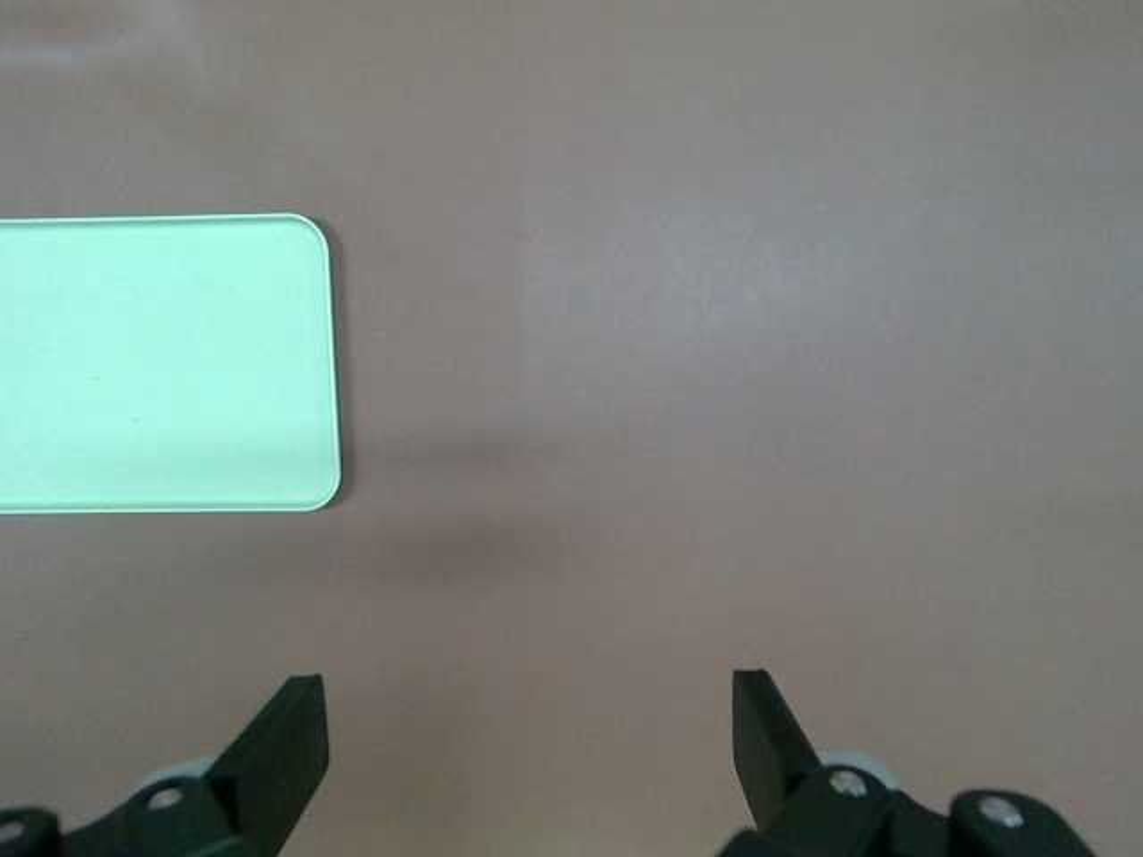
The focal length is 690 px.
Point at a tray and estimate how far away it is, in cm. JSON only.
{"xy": [168, 384], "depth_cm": 62.8}
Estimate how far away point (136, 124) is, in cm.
60.3
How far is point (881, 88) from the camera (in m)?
0.582
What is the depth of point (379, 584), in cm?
65.3
